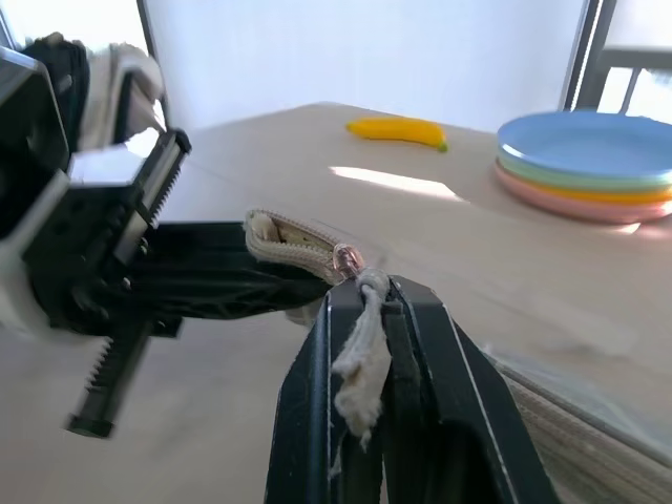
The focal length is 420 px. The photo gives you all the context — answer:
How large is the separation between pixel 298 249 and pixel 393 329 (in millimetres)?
47

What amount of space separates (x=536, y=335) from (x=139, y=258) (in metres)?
0.220

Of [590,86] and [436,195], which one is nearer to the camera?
[436,195]

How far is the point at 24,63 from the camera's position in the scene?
0.118 meters

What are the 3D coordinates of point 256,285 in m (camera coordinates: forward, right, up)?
(0.127, -0.023, -0.010)

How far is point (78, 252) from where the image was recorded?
0.404 ft

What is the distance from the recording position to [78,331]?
131 mm

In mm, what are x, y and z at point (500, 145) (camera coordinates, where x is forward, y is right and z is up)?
(420, 174, 109)

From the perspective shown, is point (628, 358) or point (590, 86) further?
point (590, 86)

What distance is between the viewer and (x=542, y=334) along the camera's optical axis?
24.5cm

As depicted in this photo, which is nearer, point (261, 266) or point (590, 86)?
point (261, 266)

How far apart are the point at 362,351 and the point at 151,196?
11.1 centimetres

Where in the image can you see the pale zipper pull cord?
(358, 348)

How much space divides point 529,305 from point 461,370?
23.6cm

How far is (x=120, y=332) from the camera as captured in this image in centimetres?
13.6

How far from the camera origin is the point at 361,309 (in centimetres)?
7.4

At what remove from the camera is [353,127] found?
0.625 metres

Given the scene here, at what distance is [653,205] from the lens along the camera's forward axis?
0.349m
